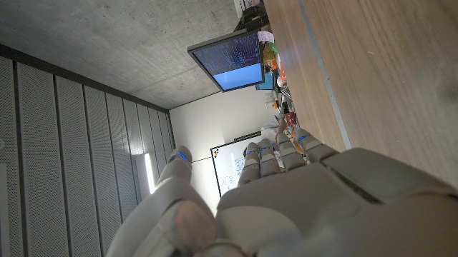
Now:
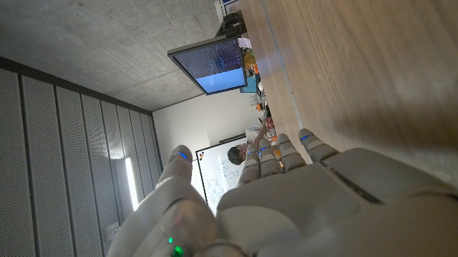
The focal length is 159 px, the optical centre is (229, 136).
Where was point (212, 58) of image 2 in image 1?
[231, 54]
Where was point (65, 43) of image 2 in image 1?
[93, 44]
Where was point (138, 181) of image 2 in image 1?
[156, 176]
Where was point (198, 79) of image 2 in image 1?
[216, 76]
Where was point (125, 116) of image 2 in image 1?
[144, 113]
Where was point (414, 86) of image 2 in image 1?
out of view
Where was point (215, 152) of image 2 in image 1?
[229, 150]
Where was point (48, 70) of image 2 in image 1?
[77, 70]
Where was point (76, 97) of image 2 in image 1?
[102, 96]
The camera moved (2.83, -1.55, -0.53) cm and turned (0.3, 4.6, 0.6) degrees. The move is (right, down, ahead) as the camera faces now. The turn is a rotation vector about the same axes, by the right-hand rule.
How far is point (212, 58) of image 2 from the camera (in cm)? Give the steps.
In image 1: (231, 54)
Lens distortion: small, but non-square pixels can throw off triangulation
Depth by eye ≈ 89.1 cm
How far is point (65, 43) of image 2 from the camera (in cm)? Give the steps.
In image 1: (93, 44)
Lens distortion: small, but non-square pixels can throw off triangulation
Depth by eye ≈ 109.8 cm
